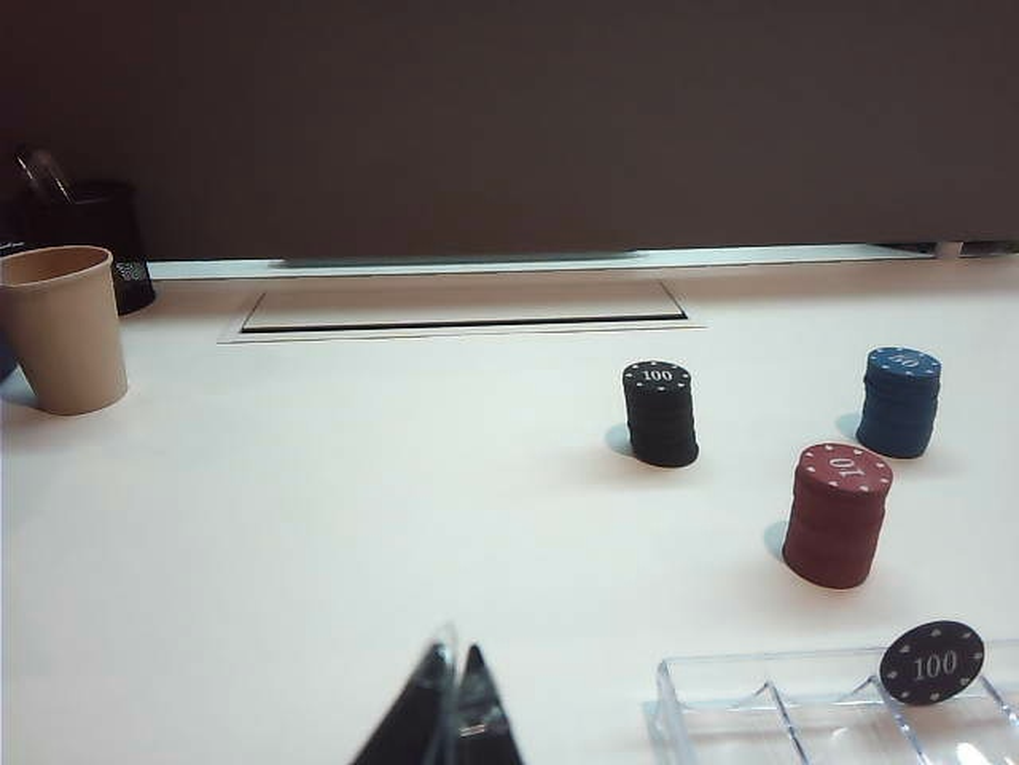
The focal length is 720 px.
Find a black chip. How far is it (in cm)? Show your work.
Position in the image: (935, 660)
Endpoints: (889, 691), (976, 633)
Apparent size = sqrt((976 - 889)**2 + (691 - 633)**2) = 105 px
Actual size ~ 3.8 cm
Distance from the camera = focal length * actual size / apparent size = 720 * 3.8 / 105 = 26.1 cm
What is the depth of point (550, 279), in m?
0.711
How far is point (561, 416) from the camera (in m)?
0.472
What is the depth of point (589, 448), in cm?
43.8
